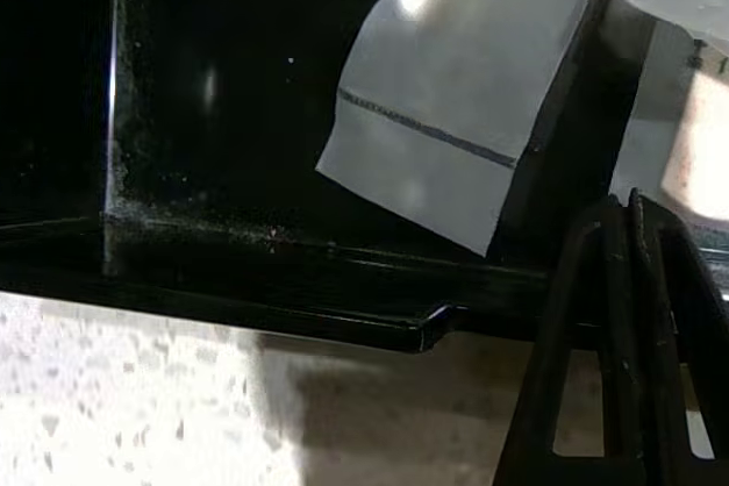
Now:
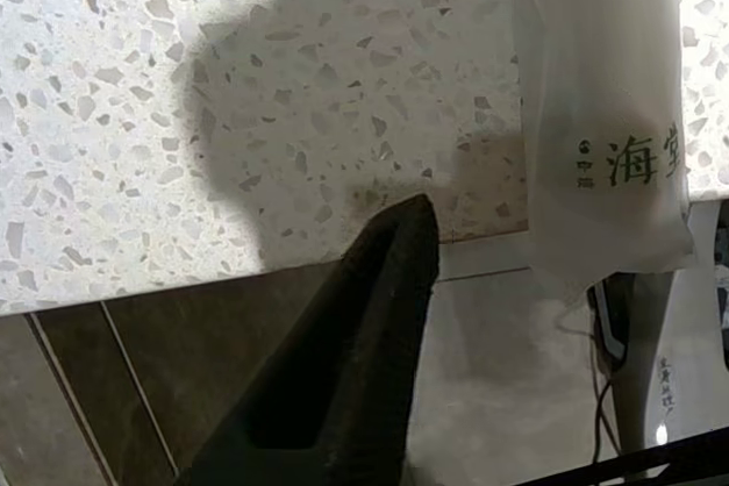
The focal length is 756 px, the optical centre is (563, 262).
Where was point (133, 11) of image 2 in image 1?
out of view
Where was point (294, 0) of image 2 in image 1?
out of view
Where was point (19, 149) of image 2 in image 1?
out of view
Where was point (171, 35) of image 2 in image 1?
out of view
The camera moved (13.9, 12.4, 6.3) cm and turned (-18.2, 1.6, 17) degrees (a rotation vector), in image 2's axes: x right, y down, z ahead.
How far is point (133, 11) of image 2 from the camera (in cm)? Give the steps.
In image 1: out of view, so can't triangulate
Depth by eye ≈ 13.5 cm
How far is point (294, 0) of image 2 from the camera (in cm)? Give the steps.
In image 1: out of view, so can't triangulate
Depth by eye ≈ 13.6 cm
